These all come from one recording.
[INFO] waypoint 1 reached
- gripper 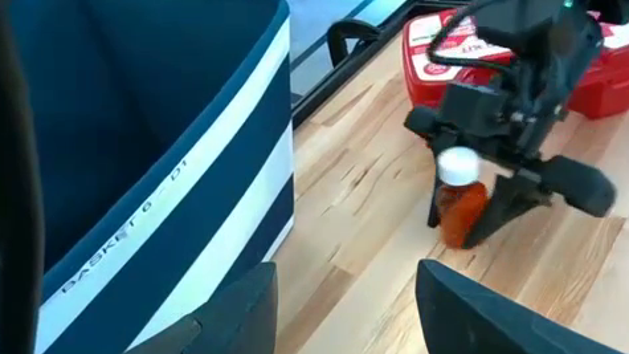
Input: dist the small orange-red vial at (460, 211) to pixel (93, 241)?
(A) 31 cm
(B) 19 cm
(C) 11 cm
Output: A
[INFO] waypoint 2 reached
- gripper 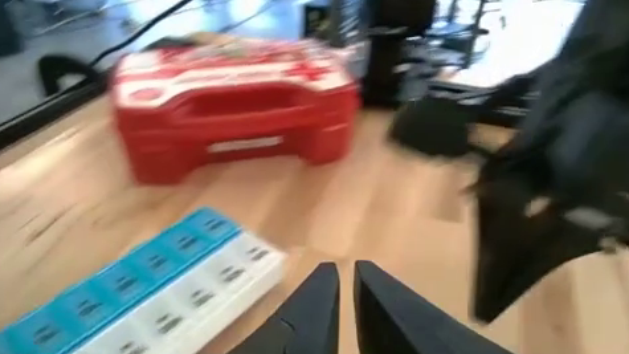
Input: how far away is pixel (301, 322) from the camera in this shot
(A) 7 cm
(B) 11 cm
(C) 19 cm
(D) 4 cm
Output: A
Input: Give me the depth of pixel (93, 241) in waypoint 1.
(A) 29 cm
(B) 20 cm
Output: B
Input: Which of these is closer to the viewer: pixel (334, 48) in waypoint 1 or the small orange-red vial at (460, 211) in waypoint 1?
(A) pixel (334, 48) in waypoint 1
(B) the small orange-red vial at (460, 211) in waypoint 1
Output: B
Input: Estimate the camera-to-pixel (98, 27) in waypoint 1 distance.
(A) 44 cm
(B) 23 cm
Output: A
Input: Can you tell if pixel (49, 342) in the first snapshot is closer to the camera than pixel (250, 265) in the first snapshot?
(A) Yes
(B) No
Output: A
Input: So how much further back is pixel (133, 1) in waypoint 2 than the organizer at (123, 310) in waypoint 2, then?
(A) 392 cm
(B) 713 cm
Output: A
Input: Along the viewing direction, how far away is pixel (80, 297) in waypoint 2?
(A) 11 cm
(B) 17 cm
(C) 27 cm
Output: C
